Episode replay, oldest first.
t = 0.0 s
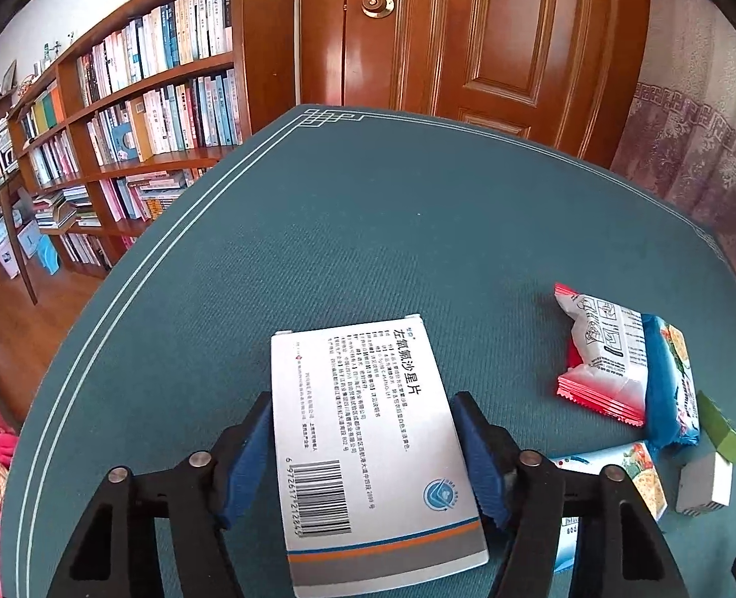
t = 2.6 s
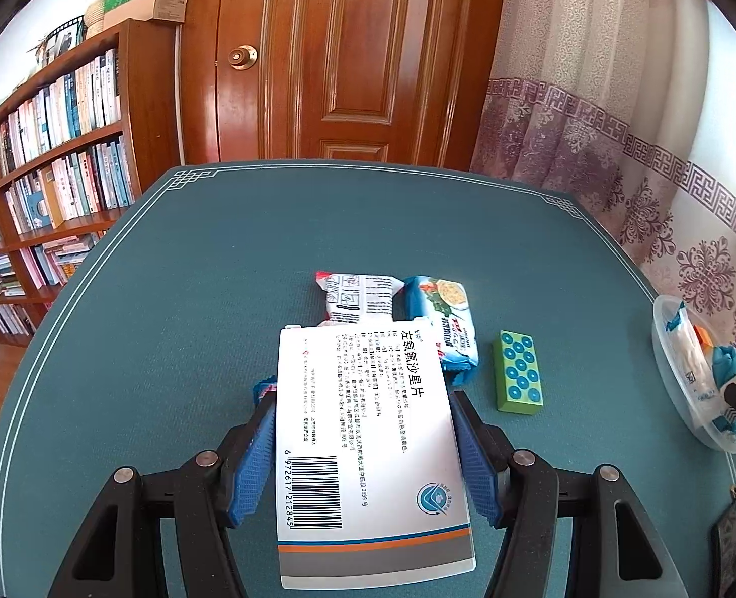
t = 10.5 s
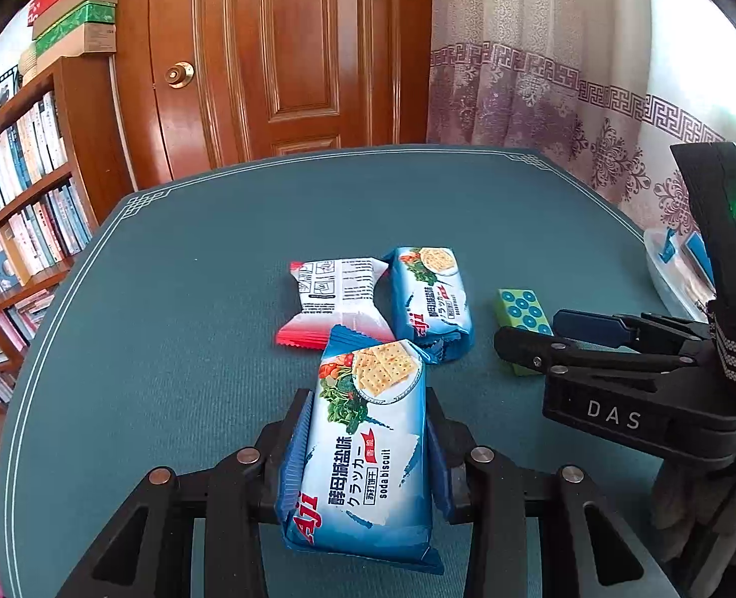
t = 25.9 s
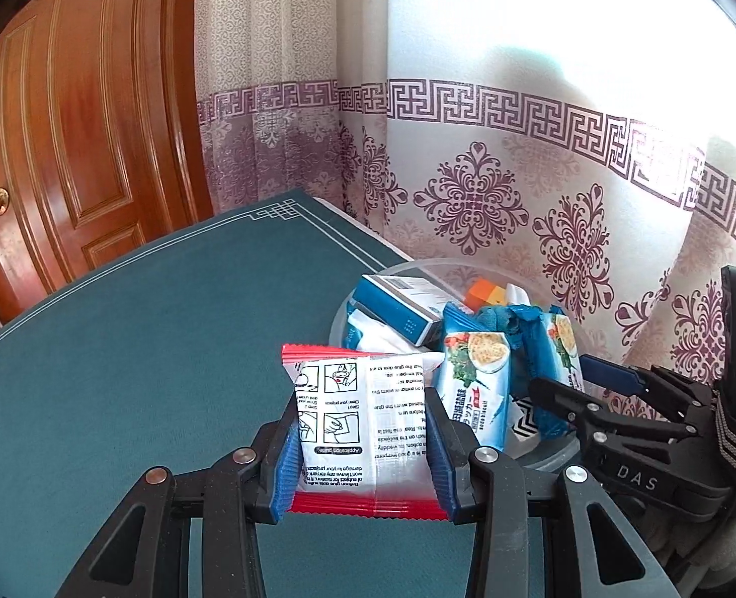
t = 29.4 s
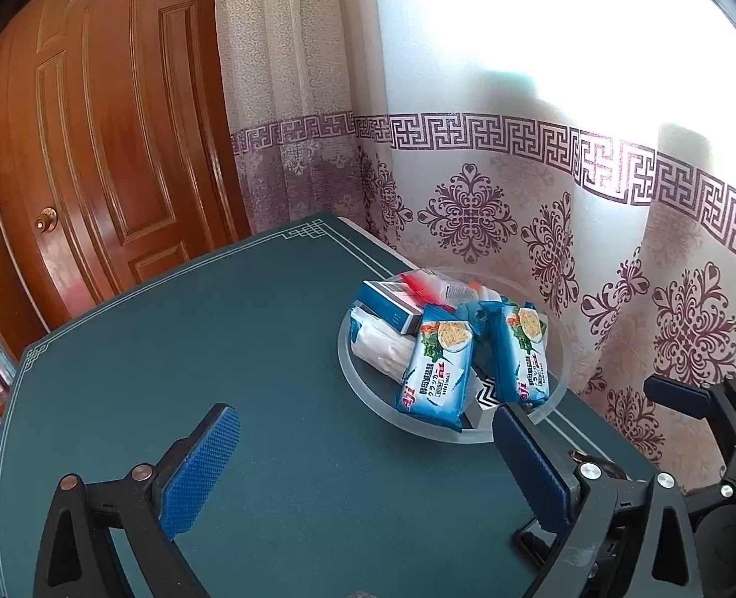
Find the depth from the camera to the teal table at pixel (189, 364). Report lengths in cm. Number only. 31.7
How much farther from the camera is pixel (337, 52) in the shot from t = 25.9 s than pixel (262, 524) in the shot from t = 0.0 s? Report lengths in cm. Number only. 31.3
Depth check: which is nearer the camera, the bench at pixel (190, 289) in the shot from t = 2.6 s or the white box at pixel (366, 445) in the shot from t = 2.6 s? white box
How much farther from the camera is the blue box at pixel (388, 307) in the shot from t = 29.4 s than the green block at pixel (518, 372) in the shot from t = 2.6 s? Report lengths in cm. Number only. 8.2
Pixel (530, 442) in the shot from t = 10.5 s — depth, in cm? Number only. 13.4
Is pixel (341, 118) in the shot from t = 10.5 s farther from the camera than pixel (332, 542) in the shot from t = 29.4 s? yes
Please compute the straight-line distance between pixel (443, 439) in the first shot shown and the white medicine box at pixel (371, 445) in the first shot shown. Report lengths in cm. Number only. 2.5
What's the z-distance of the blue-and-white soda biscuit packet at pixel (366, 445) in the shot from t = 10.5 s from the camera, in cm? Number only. 9.4
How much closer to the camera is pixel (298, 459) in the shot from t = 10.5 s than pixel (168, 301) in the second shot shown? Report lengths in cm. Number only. 13.6
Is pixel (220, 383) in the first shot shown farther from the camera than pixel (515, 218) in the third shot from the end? no
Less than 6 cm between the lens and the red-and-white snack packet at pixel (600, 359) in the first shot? no
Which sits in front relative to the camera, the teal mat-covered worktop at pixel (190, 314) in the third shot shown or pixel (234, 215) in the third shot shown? teal mat-covered worktop at pixel (190, 314) in the third shot shown
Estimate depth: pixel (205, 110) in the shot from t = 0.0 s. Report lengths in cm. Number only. 60.4
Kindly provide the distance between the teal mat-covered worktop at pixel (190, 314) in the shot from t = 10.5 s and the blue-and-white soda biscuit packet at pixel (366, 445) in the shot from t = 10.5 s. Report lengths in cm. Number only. 17.1
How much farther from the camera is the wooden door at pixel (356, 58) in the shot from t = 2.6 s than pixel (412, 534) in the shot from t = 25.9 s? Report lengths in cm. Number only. 47.1
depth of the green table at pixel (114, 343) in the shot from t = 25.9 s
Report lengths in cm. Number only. 25.3
